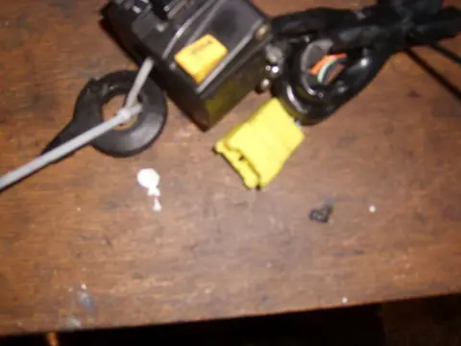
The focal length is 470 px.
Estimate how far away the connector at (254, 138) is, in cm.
25.0
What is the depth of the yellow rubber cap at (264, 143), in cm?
25.0
